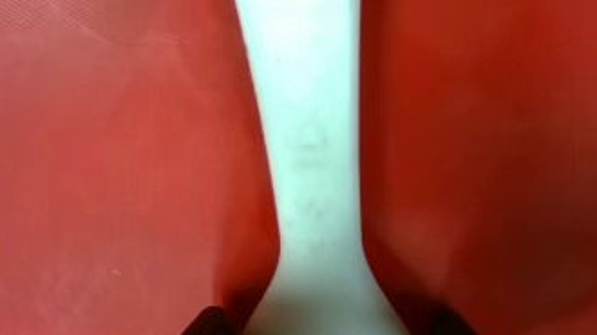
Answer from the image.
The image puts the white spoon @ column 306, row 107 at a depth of 7.5 cm.
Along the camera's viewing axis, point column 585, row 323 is 9.1 cm out.
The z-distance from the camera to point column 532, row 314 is 9.1 cm.
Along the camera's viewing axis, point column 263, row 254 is 9.0 cm out.
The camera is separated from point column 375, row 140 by 8.0 cm.
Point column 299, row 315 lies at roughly 8.6 cm from the camera.
